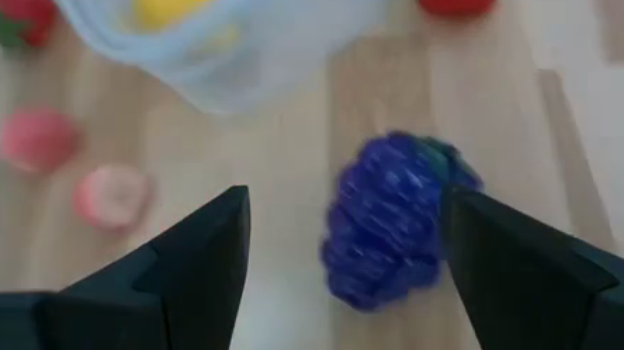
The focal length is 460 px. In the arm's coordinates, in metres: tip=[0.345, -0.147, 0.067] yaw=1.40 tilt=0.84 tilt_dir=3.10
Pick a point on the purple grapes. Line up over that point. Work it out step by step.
Purple grapes: at (387, 218)
Spot straight below the gripper: (349, 242)
Gap right in the image ~ 0.012 m
Gap up in the image ~ 0.006 m
Image right, in the arm's axes = (cos(yaw), sin(yaw)) = (cos(1.40), sin(1.40)) = (0.170, 0.985)
Image up, in the arm's axes = (-sin(yaw), cos(yaw)) = (-0.985, 0.170)
Move = gap right * image right + gap up * image up = 0.012 * (0.170, 0.985) + 0.006 * (-0.985, 0.170) = (-0.004, 0.013) m
New position = tip + move = (0.345, -0.147) + (-0.004, 0.013) = (0.341, -0.134) m
Distance to move = sqrt((-0.004)**2 + 0.013**2) = 0.014 m
Lined up to begin with (within 0.02 m)? 0.014 < 0.02, so yes
